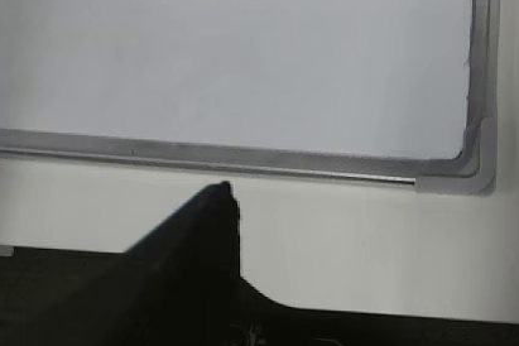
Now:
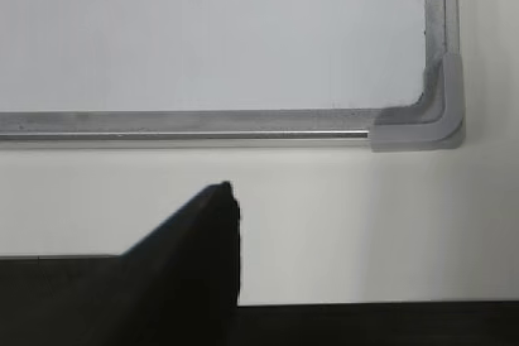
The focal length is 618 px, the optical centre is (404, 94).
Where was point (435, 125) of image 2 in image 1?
[472, 179]
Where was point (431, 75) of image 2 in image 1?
[470, 135]
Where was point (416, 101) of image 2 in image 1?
[456, 156]
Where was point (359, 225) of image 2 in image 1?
[405, 253]
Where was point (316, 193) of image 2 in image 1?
[372, 224]
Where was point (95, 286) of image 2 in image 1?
on the gripper
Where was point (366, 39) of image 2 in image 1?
[419, 100]
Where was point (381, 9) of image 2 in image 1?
[433, 75]
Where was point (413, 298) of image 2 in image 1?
[445, 315]
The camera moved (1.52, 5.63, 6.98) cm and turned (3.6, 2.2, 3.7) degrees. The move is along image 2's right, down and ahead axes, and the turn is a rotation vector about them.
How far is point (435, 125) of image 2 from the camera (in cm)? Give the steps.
In image 1: (472, 179)
Lens distortion: small
Corrected for the turn = (472, 179) rotated by (-3.6, -2.2, -3.7) degrees = (455, 215)
Shift in y = 215 - 125 = 90 px
Pixels from centre = 215 - 94 = 121 px
Depth = (focal length * move down - pixels from centre * move ahead) / shift = (618 * 5.63 - 121 * 6.98) / 90 = (3479.34 - 844.58) / 90 = 2634.76 / 90 = 29.3 cm
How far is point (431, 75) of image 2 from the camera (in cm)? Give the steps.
In image 1: (470, 135)
Lens distortion: small
Corrected for the turn = (470, 135) rotated by (-3.6, -2.2, -3.7) degrees = (450, 170)
Shift in y = 170 - 75 = 95 px
Pixels from centre = 170 - 94 = 76 px
Depth = (focal length * move down - pixels from centre * move ahead) / shift = (618 * 5.63 - 76 * 6.98) / 95 = (3479.34 - 530.48) / 95 = 2948.86 / 95 = 31.0 cm
